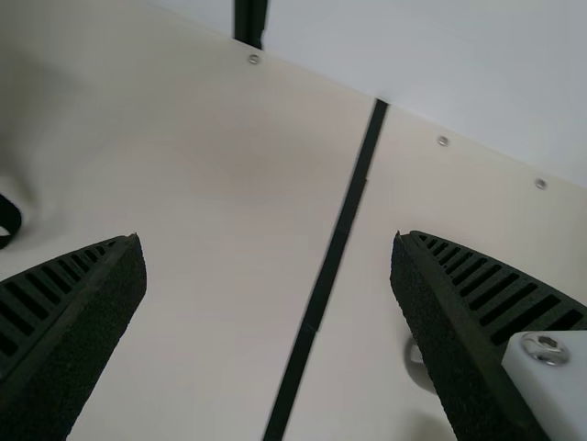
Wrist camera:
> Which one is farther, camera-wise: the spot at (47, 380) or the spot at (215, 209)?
the spot at (215, 209)
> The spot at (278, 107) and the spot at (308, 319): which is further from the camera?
the spot at (278, 107)
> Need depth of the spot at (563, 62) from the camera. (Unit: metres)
0.337 m
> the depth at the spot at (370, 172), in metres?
0.418 m
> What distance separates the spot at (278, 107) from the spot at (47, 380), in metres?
0.394 m
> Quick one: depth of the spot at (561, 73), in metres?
0.346 m
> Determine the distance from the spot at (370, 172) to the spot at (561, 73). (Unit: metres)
0.206 m
